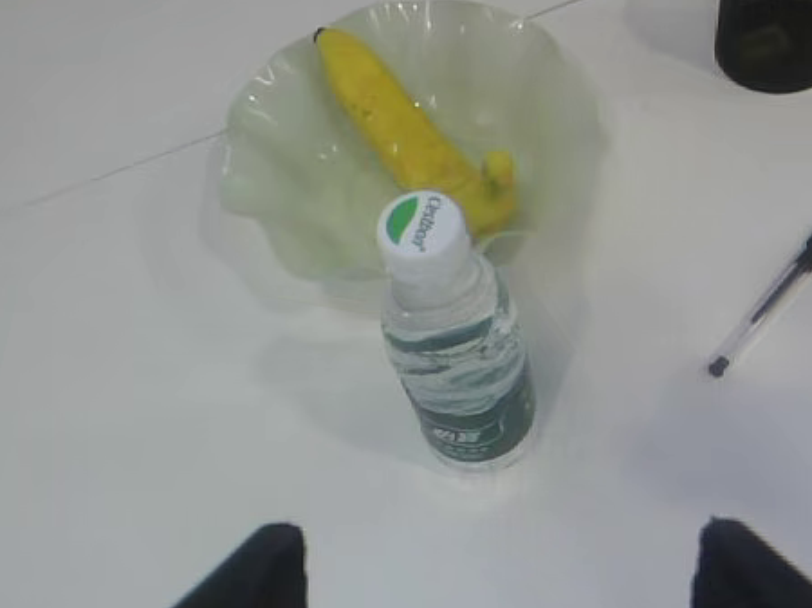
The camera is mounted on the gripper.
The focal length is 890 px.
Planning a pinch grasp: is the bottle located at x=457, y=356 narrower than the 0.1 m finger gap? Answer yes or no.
yes
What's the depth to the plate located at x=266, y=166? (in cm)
Along the camera's viewing axis, the plate located at x=266, y=166 is 53.3 cm out.
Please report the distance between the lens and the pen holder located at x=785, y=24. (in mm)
The distance from the camera to the pen holder located at x=785, y=24 is 517 mm.
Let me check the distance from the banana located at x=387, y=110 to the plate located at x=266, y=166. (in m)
Straight-line distance, the banana located at x=387, y=110 to the plate located at x=266, y=166: 0.080 m.
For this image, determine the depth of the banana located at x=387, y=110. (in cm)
Measured from the camera, the banana located at x=387, y=110 is 53.1 cm away.
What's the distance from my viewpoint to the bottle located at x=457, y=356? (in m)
The depth of the bottle located at x=457, y=356 is 0.355 m.
